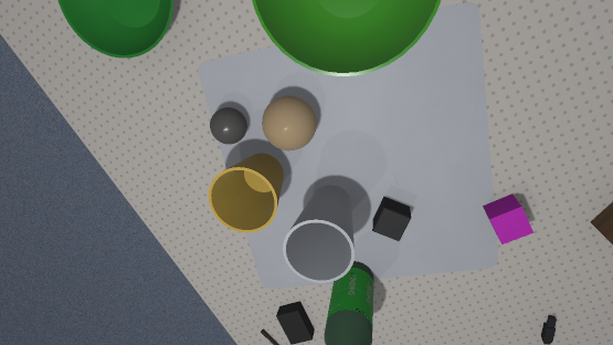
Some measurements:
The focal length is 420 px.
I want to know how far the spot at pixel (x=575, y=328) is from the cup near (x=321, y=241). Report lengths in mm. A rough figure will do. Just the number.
329
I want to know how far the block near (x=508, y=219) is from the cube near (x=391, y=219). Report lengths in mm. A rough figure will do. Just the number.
118
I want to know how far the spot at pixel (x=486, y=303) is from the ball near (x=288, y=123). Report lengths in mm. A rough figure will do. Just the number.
328
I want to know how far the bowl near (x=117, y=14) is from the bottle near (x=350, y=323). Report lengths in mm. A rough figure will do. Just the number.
401
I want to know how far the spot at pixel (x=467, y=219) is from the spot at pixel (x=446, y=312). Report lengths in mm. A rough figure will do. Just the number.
130
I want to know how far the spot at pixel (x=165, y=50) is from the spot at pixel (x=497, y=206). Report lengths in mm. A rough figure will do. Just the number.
396
